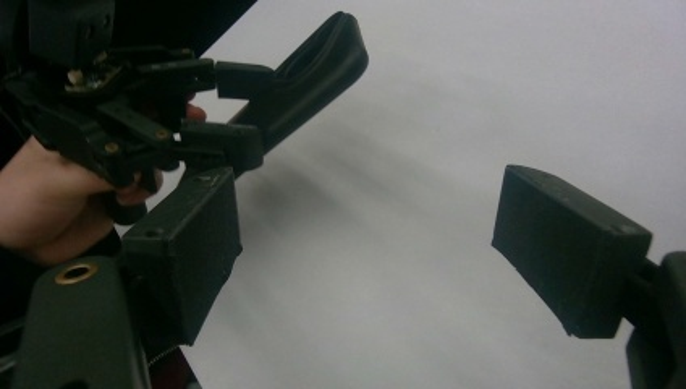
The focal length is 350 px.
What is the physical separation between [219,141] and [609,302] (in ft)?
0.528

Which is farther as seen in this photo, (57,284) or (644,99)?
(644,99)

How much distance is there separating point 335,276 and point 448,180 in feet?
0.328

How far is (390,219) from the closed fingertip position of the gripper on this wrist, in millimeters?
132

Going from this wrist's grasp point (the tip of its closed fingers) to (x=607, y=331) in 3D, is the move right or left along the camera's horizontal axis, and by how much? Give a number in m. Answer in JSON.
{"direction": "right", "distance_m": 0.047}

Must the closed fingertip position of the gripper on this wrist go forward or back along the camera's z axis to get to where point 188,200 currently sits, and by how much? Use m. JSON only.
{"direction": "back", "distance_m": 0.031}

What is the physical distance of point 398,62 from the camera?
1.063ft

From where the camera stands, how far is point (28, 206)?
0.209 m

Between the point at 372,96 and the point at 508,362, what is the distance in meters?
0.228

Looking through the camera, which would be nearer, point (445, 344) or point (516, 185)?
point (516, 185)

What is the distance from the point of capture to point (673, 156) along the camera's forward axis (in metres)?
0.188

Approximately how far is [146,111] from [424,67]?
221mm

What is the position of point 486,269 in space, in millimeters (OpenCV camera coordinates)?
(81, 43, 198)

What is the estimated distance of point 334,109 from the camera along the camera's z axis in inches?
12.86

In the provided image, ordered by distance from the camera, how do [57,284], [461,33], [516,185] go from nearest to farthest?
[57,284] → [516,185] → [461,33]

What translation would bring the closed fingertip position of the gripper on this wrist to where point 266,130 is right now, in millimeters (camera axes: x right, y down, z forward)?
(-49, -40, 75)

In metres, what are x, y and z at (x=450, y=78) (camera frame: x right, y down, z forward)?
(0.088, -0.094, 0.285)

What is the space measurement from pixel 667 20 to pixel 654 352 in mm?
272

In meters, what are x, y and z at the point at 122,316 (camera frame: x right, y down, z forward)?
(-0.036, 0.020, 0.057)

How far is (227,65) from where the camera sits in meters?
0.238

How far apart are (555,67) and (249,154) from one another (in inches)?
8.76

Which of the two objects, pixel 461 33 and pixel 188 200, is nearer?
pixel 188 200

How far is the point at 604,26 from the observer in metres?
0.249

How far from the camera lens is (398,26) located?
0.352 meters

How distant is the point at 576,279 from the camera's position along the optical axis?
0.243 ft

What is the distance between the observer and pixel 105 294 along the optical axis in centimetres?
6.2

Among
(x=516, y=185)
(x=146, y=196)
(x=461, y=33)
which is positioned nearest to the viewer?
(x=516, y=185)
